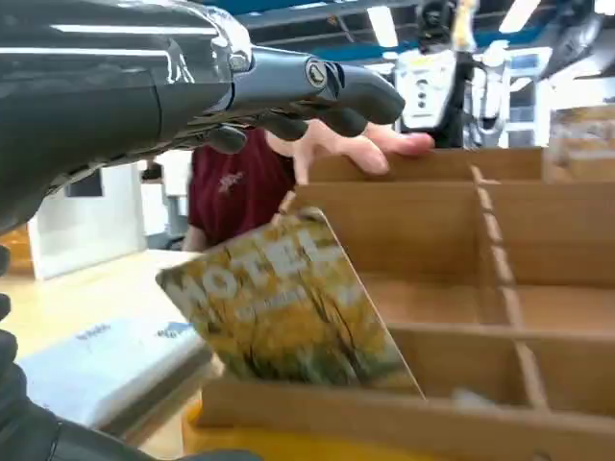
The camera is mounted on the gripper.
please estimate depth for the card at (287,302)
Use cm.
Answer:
Its depth is about 11.0 cm.
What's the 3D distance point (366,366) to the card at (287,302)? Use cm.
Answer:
The distance is about 3.0 cm.
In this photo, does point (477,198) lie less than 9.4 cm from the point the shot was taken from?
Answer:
No.
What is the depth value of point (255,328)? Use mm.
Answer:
116 mm.
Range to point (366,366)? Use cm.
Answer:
About 11.7 cm from the camera.
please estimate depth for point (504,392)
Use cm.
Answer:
Maybe 12.1 cm.
